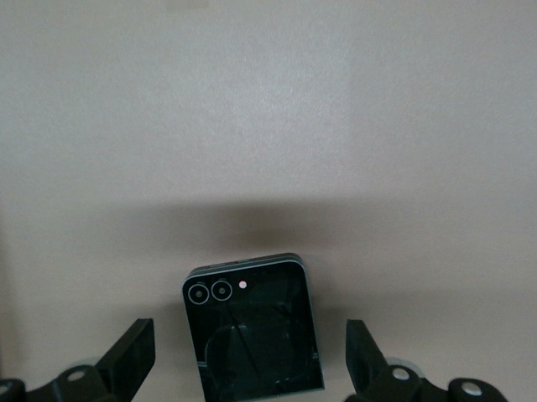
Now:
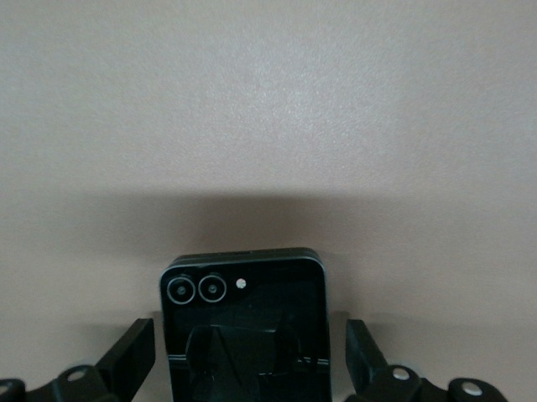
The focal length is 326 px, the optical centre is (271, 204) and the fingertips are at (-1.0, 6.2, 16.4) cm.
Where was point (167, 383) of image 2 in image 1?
[196, 375]
